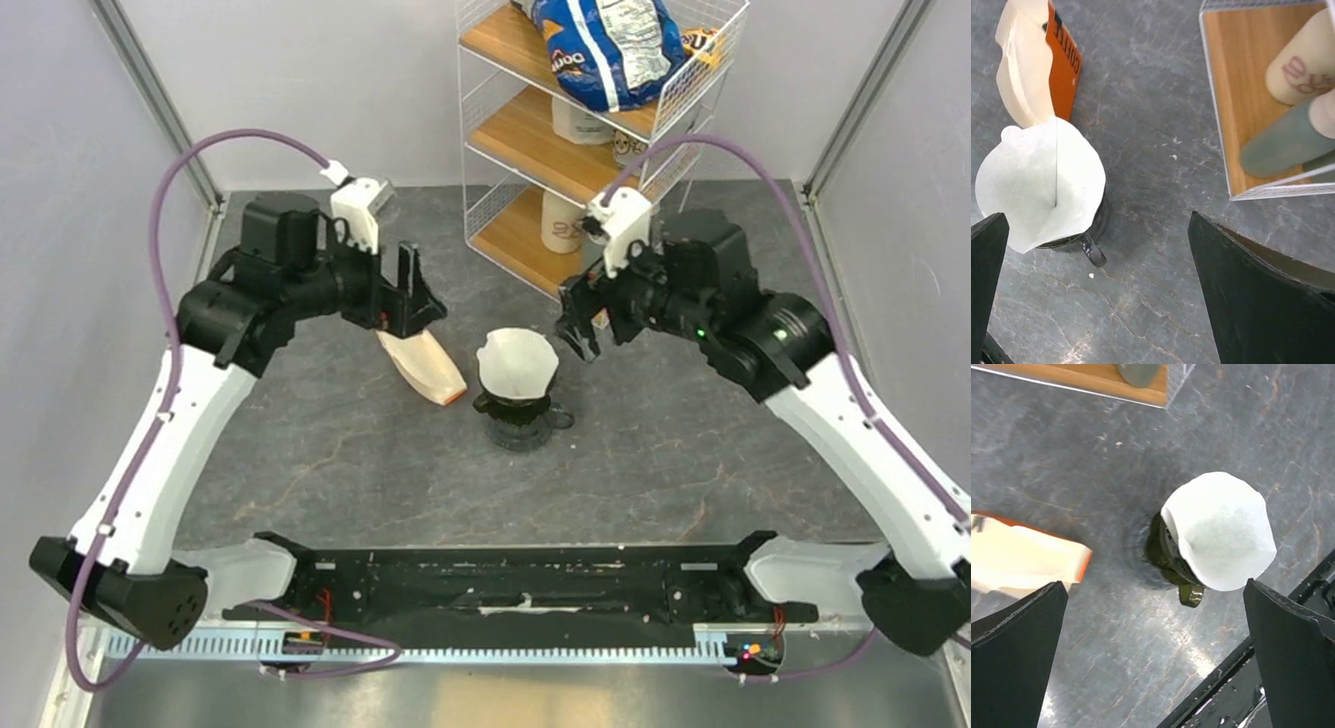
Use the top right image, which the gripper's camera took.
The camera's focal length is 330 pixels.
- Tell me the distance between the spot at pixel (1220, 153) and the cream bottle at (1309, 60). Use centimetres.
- 15.4 cm
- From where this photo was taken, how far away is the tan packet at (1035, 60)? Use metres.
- 0.392 m
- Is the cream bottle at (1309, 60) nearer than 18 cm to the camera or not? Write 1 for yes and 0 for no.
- 0
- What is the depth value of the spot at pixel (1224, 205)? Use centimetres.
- 47.9 cm
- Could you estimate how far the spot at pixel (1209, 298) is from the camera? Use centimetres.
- 12.8 cm
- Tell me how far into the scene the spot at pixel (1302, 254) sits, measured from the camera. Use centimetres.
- 47.9 cm
